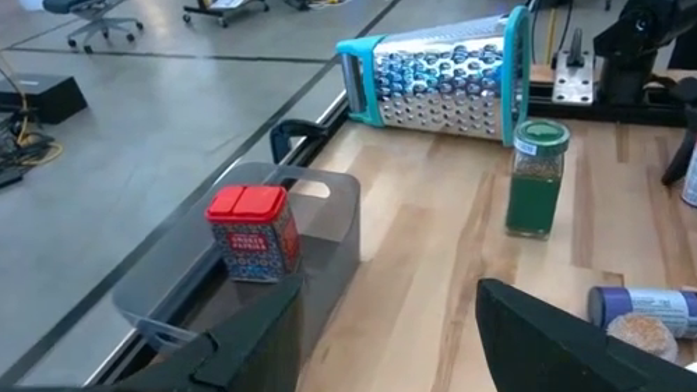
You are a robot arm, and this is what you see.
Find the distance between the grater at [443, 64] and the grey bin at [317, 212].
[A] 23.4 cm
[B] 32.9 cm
A
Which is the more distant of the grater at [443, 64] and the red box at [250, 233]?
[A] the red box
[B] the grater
B
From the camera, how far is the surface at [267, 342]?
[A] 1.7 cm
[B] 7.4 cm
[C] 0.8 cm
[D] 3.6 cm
B
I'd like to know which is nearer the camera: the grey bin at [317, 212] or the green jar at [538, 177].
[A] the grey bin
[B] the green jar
B
